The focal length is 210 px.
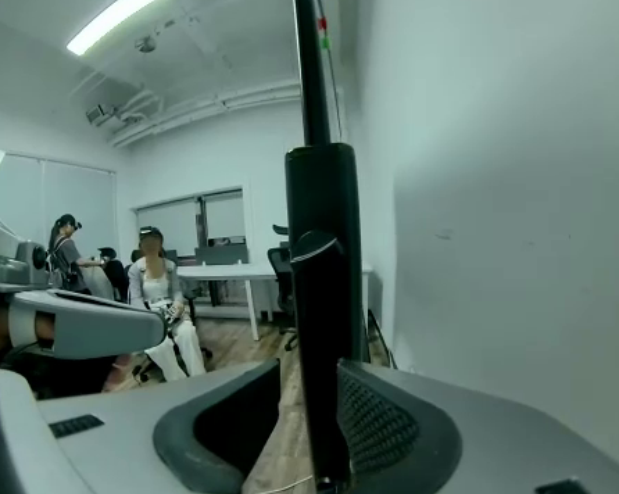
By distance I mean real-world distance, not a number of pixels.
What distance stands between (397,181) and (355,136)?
1.495m

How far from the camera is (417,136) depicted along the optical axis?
90.2 centimetres

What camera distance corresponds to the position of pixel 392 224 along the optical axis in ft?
4.871

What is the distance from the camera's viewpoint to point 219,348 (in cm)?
195.5

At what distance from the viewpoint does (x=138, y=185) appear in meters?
2.868

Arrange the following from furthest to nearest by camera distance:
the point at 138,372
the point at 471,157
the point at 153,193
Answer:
the point at 153,193 > the point at 138,372 > the point at 471,157

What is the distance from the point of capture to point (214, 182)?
2701mm

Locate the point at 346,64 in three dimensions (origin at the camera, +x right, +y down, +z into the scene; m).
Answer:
(0.514, -2.551, 2.406)

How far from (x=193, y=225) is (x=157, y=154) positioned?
135.4cm

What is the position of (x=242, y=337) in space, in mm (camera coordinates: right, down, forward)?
(-759, 1021, 2178)

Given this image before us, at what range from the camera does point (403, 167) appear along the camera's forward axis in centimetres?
115.4

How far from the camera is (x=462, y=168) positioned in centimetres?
57.6

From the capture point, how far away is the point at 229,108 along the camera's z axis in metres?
2.385

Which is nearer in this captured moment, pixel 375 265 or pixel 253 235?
pixel 375 265

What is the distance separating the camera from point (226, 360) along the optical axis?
5.729 feet

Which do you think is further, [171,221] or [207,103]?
[171,221]

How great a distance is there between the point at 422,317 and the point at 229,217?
2.627m

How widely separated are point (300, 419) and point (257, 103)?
3.253m

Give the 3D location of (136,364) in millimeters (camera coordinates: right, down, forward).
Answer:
(-1680, 1122, 1513)

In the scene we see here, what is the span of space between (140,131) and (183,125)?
0.658 meters

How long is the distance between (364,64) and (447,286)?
228.1cm

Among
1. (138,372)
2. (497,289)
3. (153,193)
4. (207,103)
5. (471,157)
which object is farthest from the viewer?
(153,193)

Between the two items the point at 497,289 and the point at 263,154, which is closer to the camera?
the point at 497,289
